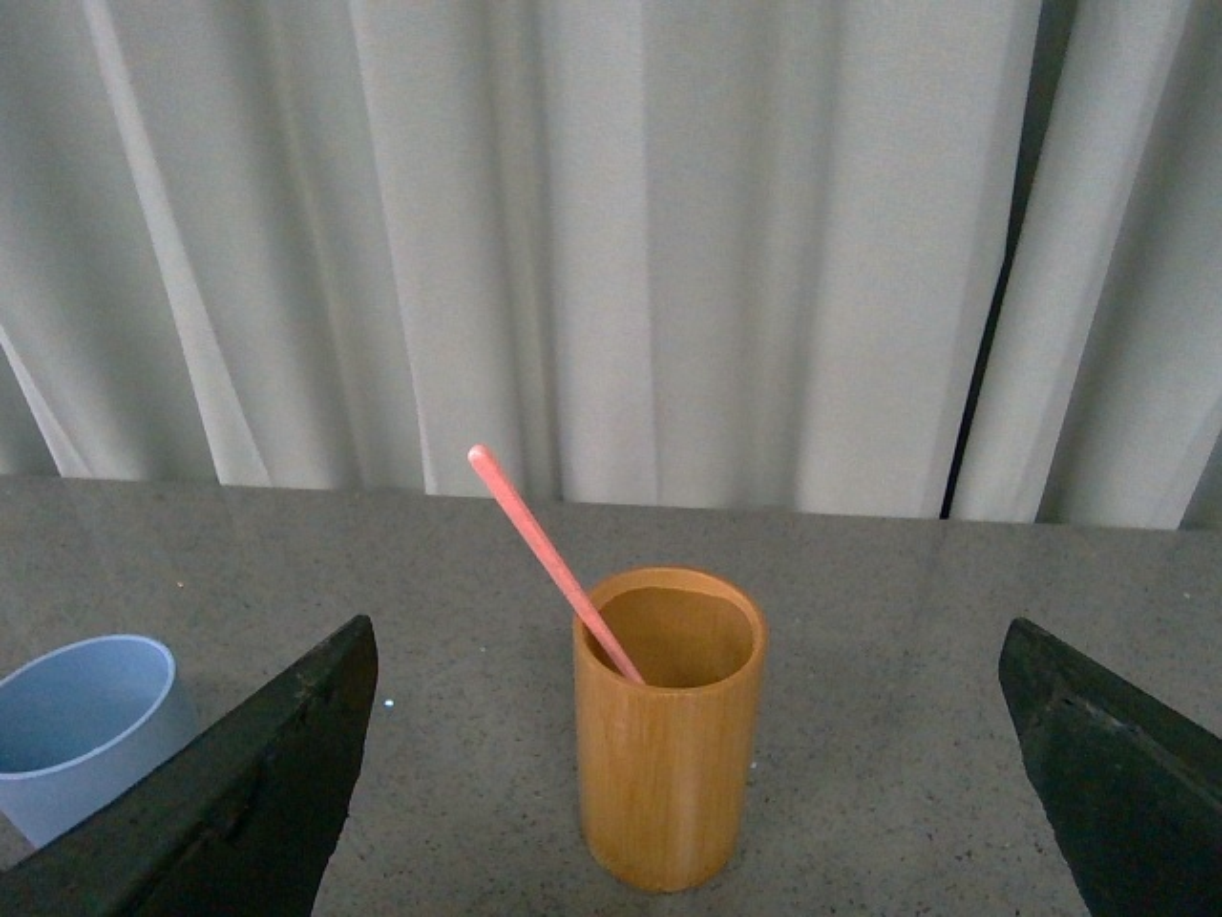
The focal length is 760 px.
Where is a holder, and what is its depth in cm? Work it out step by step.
Location: (669, 784)
Endpoints: (577, 730), (755, 730)
Size in the image = 755 - 577 = 178 px
Real size ≈ 7.6 cm
Distance from the camera = focal length * real size / size in the image = 760 * 7.6 / 178 = 32.4 cm
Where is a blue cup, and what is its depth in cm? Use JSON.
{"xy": [77, 728], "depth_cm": 36.3}
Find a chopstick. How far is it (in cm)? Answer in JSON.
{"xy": [556, 562], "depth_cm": 31.0}
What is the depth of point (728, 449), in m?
0.637
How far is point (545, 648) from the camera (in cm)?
49.9
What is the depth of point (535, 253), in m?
0.585
